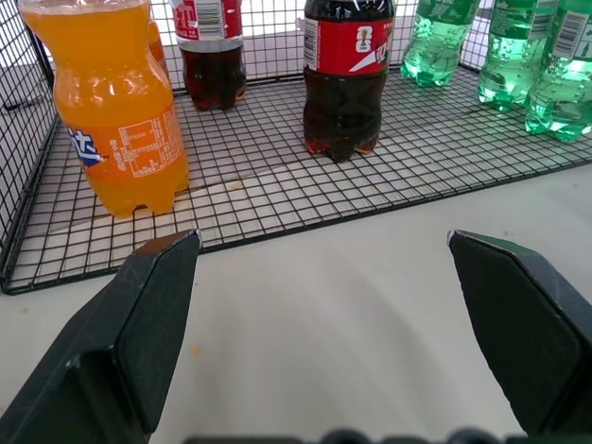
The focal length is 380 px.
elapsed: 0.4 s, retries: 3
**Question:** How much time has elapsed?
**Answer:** 0.4 s

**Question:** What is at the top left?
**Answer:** A bottle of orange soda.

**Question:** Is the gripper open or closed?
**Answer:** It is open.

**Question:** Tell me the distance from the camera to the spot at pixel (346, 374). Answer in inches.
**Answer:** approx. 6.2 inches

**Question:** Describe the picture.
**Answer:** An open gripper with two dark fingers faces a black wire mesh rack on a pale surface, holding bottles of orange, dark brown and clear drinks, the clear ones in green bottles.

